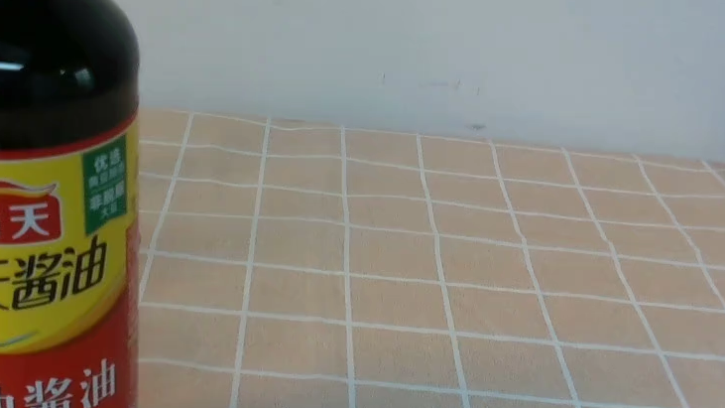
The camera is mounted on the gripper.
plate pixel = no plate in view
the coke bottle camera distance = coke bottle not found
